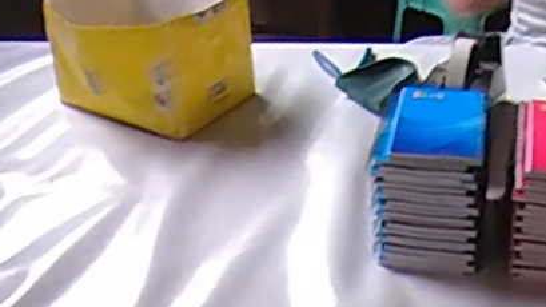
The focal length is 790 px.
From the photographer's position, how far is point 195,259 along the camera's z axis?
0.73 meters

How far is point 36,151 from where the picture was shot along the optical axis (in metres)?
0.92

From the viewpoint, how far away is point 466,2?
0.86 m

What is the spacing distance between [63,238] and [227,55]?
0.971 ft

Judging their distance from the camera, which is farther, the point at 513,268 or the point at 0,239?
the point at 0,239

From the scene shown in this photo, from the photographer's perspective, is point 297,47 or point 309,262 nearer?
point 309,262

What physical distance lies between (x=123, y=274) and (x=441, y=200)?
11.53 inches

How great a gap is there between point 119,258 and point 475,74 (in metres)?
0.41

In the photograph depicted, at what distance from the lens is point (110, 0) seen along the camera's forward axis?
1024mm

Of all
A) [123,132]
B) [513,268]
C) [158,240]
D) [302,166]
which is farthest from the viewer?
[123,132]

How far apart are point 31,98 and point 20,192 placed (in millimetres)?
228

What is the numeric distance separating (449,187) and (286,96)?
382 millimetres

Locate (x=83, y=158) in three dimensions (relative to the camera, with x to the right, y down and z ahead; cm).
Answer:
(-21.4, 0.5, 90.0)

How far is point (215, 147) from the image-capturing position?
0.91 m

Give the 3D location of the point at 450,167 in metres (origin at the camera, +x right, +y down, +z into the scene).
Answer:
(0.150, 0.012, 0.659)

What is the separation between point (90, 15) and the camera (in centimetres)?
102.0

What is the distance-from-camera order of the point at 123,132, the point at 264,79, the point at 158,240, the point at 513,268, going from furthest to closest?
the point at 264,79 > the point at 123,132 > the point at 158,240 > the point at 513,268

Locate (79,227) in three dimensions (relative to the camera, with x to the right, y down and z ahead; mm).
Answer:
(-194, 75, 798)

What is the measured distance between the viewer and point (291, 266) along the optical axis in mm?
711

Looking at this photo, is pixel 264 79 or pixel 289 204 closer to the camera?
pixel 289 204

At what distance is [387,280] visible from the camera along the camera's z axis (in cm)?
69.9

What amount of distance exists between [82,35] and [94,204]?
194 millimetres

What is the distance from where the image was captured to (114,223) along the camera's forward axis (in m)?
0.79
